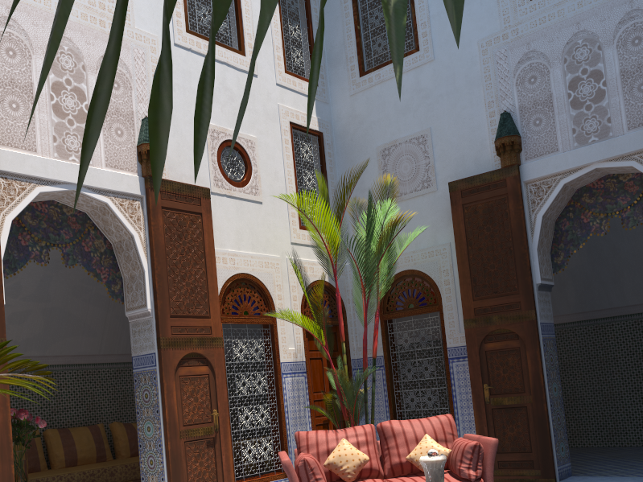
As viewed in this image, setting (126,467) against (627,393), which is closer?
(126,467)

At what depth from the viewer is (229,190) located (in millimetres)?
5643

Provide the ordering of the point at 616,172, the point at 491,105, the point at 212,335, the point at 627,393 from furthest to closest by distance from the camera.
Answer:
the point at 627,393
the point at 491,105
the point at 616,172
the point at 212,335

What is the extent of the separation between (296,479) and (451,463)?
3.34ft

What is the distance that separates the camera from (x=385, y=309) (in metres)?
6.35

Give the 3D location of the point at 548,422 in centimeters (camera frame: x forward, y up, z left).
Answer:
(521, -135, -170)

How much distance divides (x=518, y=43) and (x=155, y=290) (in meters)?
3.40

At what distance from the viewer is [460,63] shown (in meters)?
6.13

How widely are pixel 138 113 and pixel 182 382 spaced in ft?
6.30

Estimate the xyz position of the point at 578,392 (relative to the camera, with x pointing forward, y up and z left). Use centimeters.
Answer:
(741, -160, -271)

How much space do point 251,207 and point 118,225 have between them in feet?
4.25

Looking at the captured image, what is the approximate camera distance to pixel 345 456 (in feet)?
14.5

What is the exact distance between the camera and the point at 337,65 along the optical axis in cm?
697

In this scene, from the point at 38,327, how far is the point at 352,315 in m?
2.99

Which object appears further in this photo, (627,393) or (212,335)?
(627,393)

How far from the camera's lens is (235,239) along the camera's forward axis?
5584 mm

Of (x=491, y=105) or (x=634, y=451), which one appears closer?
(x=491, y=105)

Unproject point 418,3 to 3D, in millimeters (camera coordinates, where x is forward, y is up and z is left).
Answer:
(6453, 2021, -825)

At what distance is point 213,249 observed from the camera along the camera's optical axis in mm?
5278

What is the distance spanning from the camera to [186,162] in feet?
17.6

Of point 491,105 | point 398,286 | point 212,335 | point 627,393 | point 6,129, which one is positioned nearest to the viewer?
point 6,129

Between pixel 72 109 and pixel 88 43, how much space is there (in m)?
0.52

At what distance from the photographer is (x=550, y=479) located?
5.13 meters
